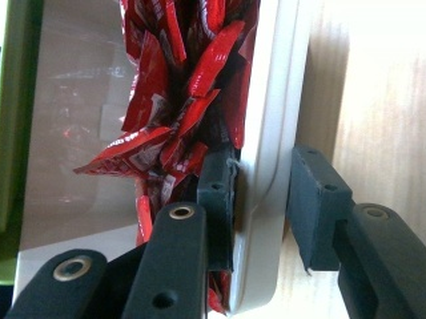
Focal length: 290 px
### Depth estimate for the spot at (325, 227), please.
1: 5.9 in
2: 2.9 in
2

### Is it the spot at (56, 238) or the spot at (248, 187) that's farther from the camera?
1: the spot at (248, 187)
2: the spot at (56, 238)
2

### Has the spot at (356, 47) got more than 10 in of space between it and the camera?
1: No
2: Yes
1

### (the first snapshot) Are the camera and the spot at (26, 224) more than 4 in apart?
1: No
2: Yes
2

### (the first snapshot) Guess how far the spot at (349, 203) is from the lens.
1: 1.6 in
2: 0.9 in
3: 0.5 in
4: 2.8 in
4

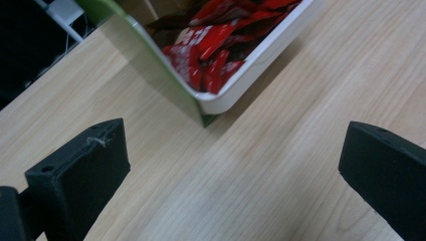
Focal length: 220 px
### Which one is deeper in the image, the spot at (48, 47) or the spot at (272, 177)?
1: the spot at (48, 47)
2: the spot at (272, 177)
1

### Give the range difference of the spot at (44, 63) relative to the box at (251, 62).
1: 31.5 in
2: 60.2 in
2

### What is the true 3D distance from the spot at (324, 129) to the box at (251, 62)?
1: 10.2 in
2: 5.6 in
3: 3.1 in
3

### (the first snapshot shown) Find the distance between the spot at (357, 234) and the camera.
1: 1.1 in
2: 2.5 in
2

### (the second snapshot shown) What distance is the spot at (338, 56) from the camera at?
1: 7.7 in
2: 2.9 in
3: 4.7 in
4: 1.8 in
1

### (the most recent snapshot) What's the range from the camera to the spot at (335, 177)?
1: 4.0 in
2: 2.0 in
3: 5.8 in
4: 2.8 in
3

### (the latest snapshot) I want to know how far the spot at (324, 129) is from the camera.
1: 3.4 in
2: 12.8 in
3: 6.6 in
3

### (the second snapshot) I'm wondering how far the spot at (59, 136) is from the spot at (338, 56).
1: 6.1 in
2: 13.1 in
2

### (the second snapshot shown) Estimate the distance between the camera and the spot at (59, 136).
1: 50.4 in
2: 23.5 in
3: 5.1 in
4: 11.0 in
4

